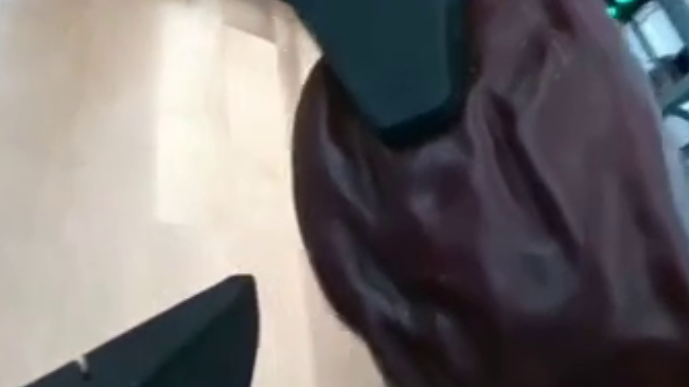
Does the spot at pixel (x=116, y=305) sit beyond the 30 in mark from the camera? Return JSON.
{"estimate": false}
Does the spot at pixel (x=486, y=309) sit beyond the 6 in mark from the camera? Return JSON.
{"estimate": false}
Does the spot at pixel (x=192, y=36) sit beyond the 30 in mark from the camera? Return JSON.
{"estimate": false}
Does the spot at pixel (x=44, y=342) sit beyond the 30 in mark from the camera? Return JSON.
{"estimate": false}
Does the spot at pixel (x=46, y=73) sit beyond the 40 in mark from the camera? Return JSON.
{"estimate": false}
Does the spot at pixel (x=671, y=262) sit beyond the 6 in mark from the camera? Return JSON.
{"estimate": false}
